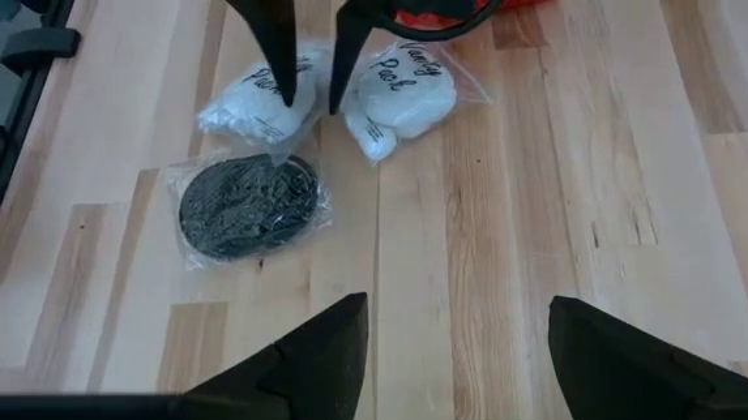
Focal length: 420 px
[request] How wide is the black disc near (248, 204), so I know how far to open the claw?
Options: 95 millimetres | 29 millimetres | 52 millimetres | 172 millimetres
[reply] 95 millimetres
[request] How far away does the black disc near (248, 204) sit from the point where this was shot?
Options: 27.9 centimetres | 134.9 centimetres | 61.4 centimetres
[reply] 27.9 centimetres
